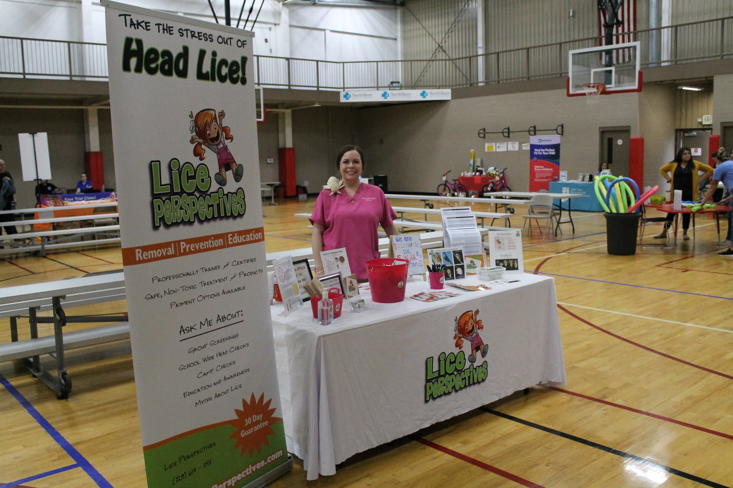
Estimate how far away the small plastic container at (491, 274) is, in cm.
376.2
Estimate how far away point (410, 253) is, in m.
3.654
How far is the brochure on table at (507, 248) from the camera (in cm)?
392.2
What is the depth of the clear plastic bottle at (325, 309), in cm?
286.5
